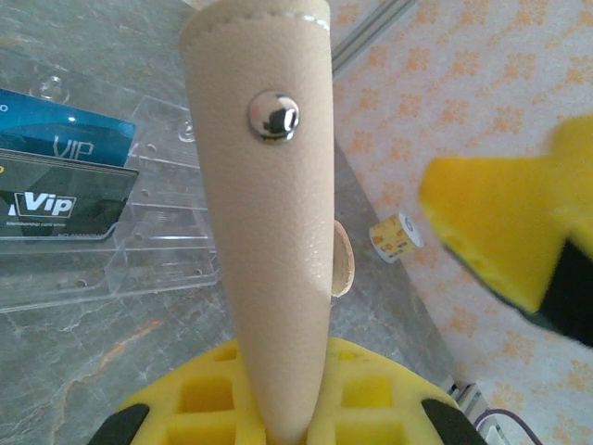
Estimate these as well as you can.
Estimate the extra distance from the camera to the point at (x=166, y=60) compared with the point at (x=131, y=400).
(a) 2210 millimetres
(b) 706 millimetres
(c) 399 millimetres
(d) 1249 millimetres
(c)
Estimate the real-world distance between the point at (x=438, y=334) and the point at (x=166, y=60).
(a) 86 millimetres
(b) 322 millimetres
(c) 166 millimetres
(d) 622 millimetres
(d)
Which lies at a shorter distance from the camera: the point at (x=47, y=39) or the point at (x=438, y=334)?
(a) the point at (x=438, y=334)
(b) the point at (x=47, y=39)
(b)
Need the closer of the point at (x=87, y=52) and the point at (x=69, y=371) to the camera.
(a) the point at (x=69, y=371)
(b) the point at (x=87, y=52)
(a)
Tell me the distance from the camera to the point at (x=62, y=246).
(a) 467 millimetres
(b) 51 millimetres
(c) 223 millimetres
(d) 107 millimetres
(c)
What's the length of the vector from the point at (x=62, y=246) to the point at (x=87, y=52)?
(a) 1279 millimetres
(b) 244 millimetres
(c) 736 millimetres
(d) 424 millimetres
(b)
